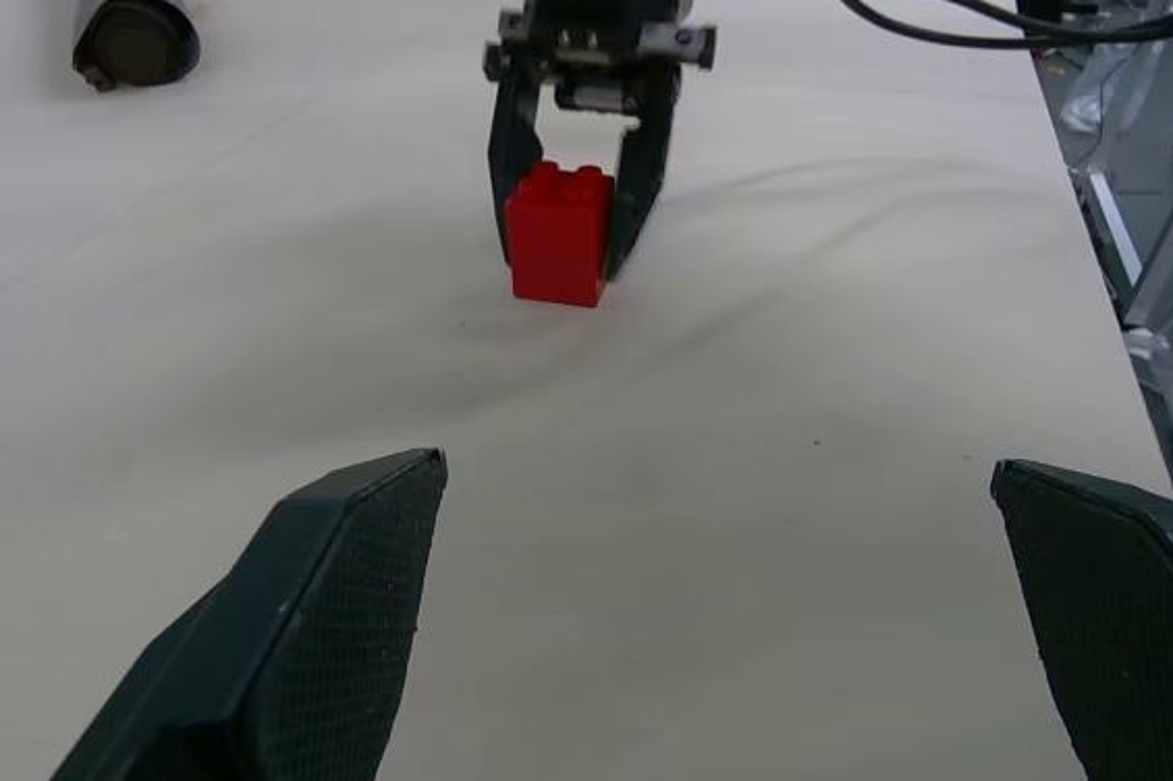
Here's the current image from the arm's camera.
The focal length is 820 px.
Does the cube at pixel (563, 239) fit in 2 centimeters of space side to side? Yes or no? No.
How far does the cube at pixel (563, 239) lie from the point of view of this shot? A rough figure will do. 28 centimeters.
